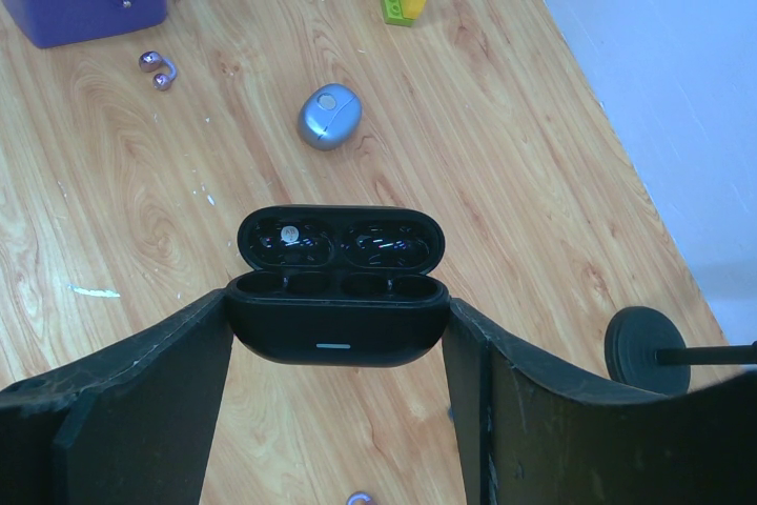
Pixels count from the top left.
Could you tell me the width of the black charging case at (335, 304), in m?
about 0.063 metres
